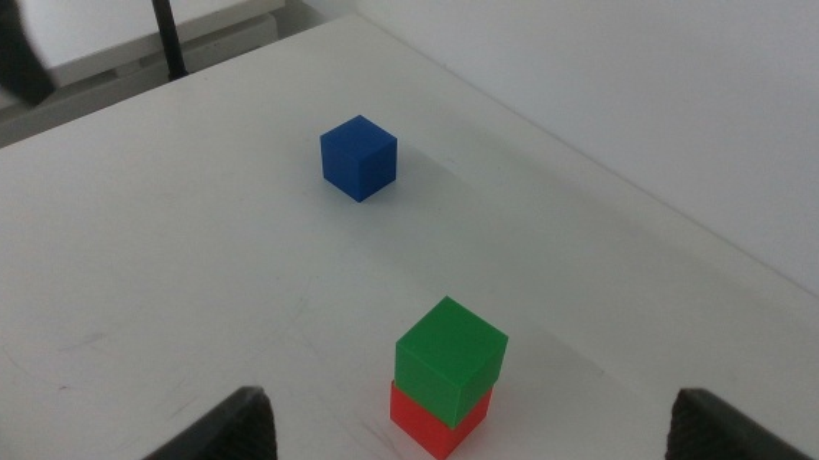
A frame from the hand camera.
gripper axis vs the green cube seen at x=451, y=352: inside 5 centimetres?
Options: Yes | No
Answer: No
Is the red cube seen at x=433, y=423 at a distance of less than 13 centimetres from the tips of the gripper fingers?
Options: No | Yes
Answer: No
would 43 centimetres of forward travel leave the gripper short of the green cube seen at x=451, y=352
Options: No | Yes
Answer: No
